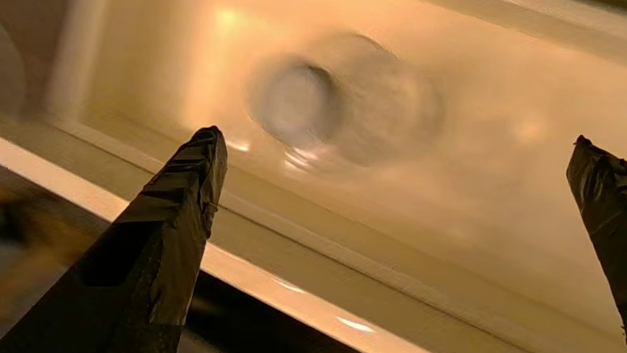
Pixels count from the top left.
### Find the depth of pixel (240, 15).
about 38.6 cm

### Can you tell how far pixel (609, 140) is from the camera?
about 29.5 cm

### Which of pixel (330, 57) or pixel (281, 110) is the shorter distance from the camera?
pixel (281, 110)

